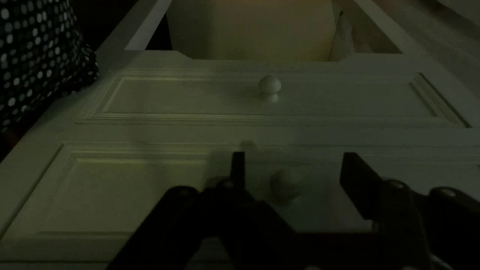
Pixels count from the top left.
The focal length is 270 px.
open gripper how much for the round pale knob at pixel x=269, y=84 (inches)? roughly 0.7in
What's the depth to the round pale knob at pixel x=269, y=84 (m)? I'd say 0.230m.
